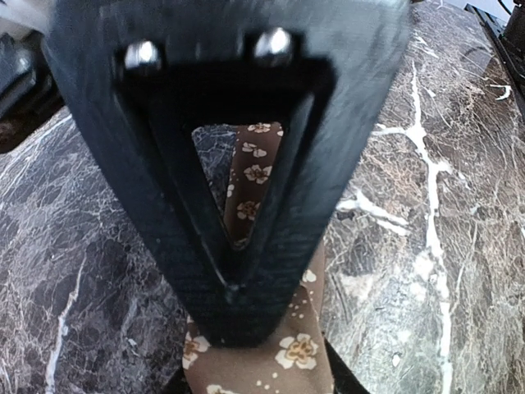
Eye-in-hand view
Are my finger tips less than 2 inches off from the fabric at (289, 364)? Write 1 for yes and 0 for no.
1
